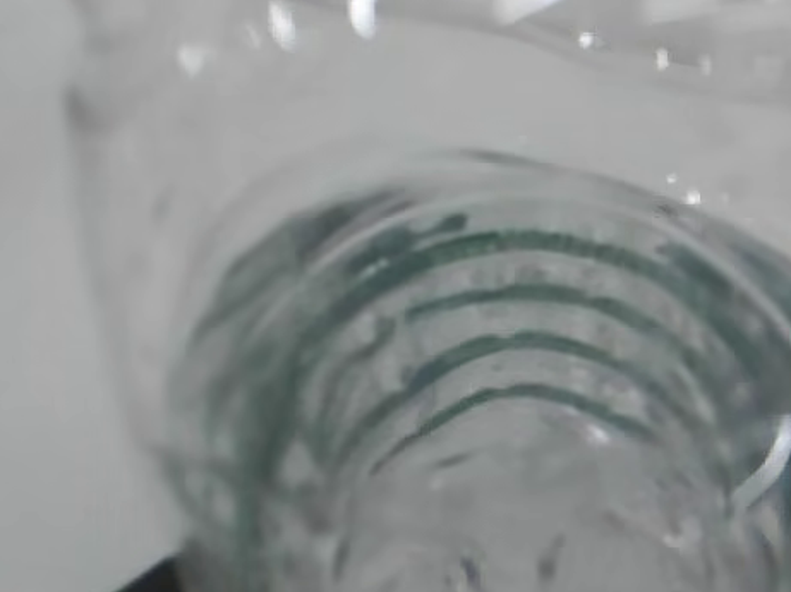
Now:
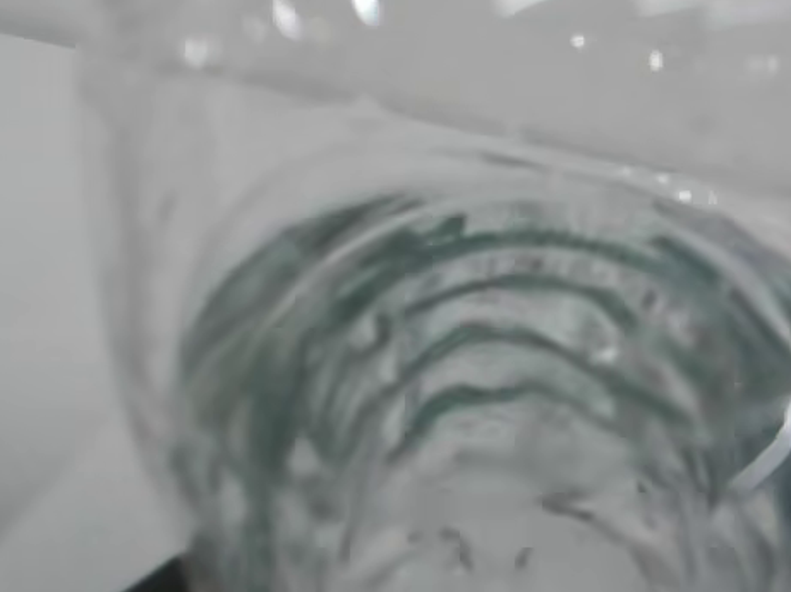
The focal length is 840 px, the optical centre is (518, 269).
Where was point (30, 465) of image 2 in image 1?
out of view
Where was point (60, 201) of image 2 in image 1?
[20, 93]
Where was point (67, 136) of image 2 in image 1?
[36, 29]
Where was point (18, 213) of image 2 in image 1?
out of view
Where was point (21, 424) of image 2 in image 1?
out of view
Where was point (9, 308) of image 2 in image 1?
out of view
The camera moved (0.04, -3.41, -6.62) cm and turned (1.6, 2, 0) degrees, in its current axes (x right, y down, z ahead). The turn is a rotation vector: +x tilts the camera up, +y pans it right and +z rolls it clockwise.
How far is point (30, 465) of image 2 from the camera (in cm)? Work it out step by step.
Same point in image 1: out of view, so can't triangulate
Depth by eye ~ 31.6 cm
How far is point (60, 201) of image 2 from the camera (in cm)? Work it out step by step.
Same point in image 1: (20, 93)
Lens distortion: small
With the camera's turn undone = (20, 93) rotated by (-1.6, -2, 0) degrees = (-18, 114)
Parallax in y = 114 - 201 = -87 px
Pixels from centre = 114 - 269 = -155 px
Depth = (focal length * move down - pixels from centre * move ahead) / parallax = (840 * (-3.41) - (-155) * (-6.62)) / (-87) = (-2864.4 - 1026.1) / (-87) = -3890.5 / (-87) = 44.7 cm
